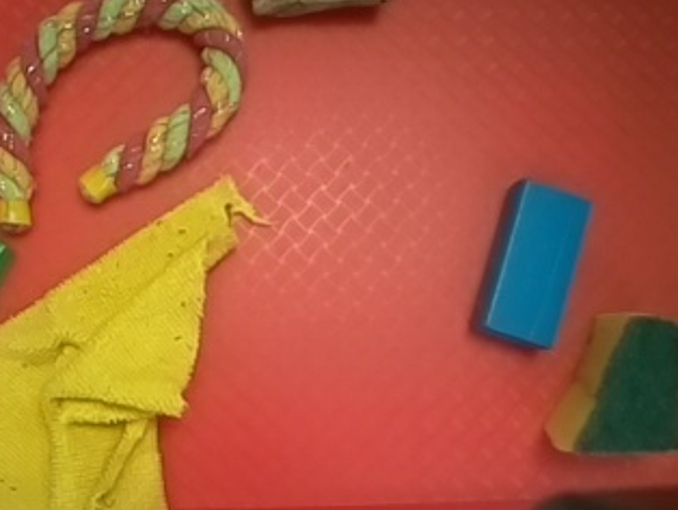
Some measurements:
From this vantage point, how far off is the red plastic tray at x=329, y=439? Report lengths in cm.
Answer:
I'd estimate 28.7 cm.
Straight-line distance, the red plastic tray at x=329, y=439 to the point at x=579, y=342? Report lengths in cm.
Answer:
About 11.3 cm.
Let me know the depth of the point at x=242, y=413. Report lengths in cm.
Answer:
Depth: 28.4 cm.
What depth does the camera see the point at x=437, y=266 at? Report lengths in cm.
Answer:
Somewhere near 30.5 cm.
